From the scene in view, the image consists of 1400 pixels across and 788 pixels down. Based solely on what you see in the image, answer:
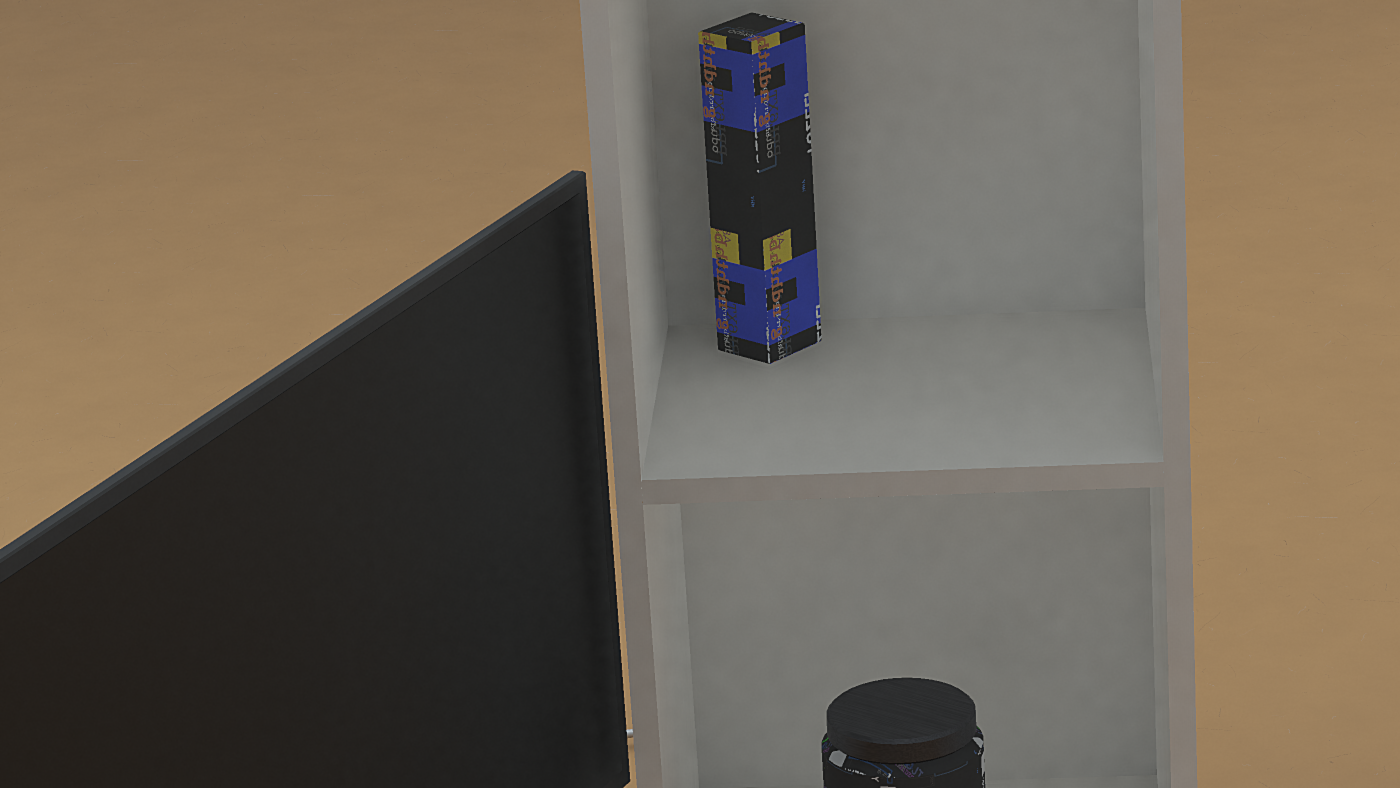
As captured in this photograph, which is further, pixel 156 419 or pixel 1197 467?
pixel 156 419

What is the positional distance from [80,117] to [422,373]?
190.8cm

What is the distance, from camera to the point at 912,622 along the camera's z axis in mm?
2507

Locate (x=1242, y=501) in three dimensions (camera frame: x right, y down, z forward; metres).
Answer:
(0.366, 0.073, 2.939)

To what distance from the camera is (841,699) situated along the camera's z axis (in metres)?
2.35

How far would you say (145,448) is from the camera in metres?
3.15

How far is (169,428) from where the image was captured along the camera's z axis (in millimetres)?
3185

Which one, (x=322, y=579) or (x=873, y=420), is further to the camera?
(x=873, y=420)

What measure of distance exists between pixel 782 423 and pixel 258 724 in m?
0.43

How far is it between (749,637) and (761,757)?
0.253 ft

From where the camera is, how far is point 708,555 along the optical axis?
2.50 meters

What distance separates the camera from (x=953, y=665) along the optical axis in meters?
2.52

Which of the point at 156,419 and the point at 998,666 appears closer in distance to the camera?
the point at 998,666

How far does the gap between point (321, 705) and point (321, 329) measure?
1360mm

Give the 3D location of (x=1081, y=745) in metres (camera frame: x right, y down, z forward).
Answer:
(0.222, 0.204, 2.530)

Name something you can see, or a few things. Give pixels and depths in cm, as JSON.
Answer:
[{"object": "box", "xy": [760, 186], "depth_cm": 234.4}]

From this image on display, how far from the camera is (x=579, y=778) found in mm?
2271

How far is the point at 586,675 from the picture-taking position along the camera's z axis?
2265mm
